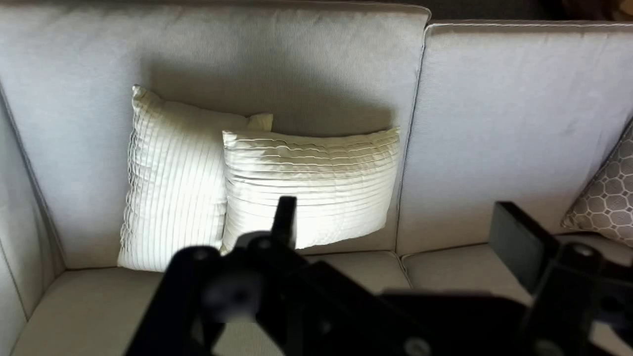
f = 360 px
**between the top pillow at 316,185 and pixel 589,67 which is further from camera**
pixel 589,67

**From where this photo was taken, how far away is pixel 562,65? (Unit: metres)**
0.88 m

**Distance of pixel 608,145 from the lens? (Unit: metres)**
1.00 m

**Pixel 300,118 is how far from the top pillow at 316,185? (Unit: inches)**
8 in

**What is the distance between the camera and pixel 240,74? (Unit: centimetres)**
76 cm

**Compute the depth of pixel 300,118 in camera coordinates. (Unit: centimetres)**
81 cm

